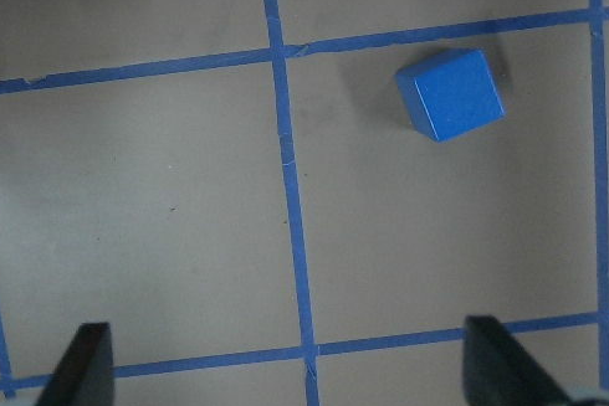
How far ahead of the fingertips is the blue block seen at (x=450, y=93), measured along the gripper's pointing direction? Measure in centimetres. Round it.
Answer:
23 cm
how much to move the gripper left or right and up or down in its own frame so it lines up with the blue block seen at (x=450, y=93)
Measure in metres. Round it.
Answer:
0.13 m right / 0.05 m up
